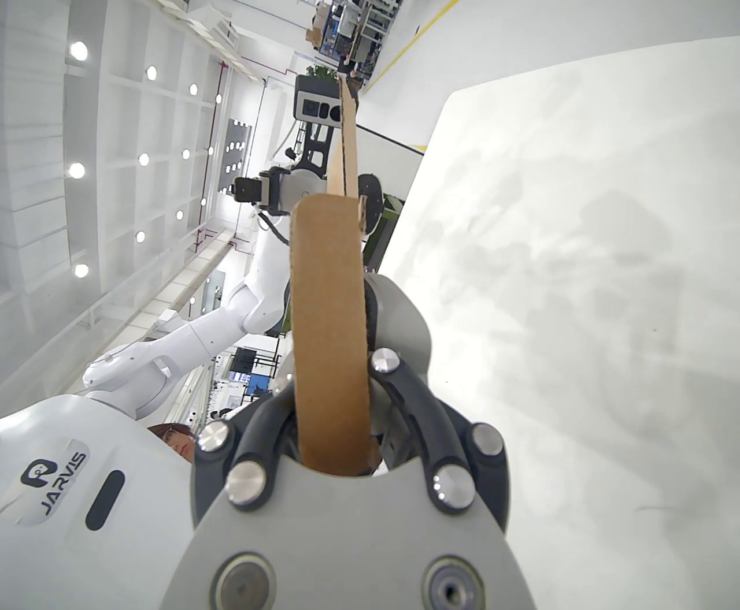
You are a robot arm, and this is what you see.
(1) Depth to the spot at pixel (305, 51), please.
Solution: 393.9cm.
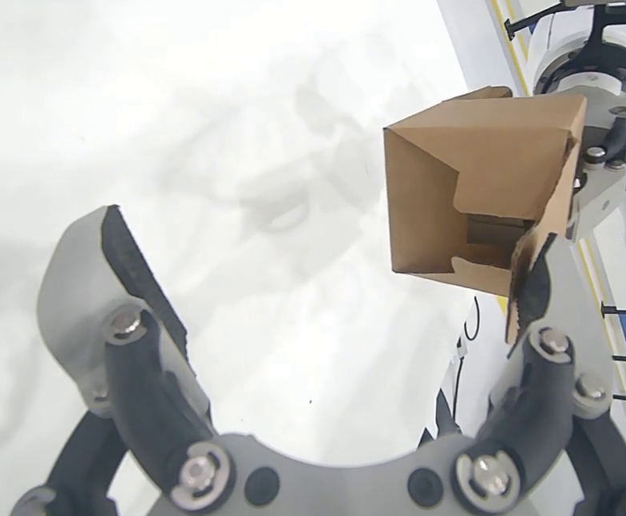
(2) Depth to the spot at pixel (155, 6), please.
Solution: 25.7cm.
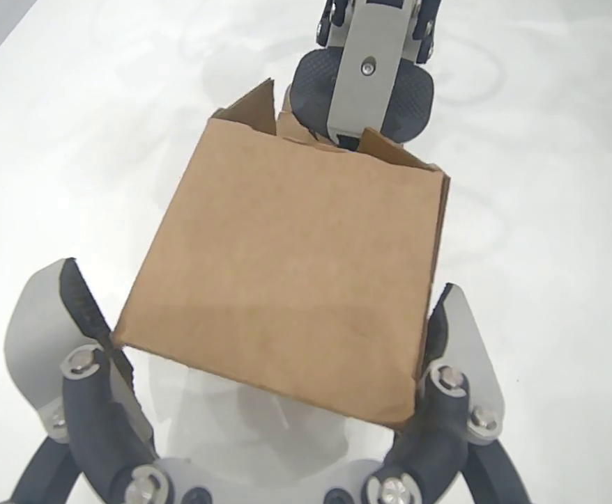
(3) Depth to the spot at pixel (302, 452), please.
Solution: 14.4cm.
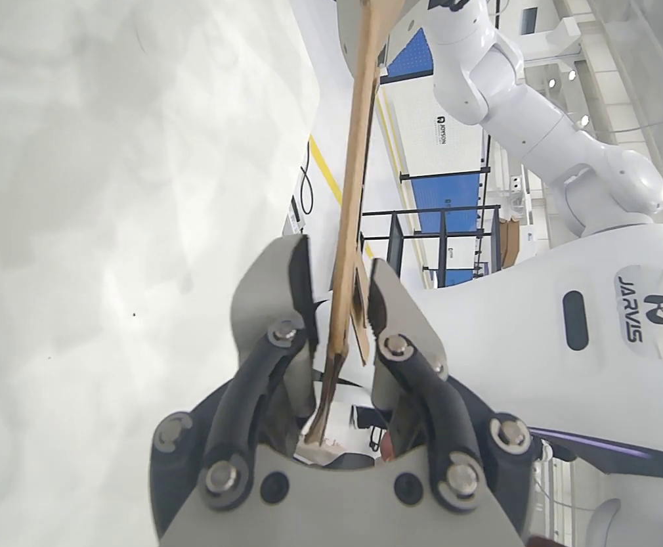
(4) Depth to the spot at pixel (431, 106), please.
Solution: 341.8cm.
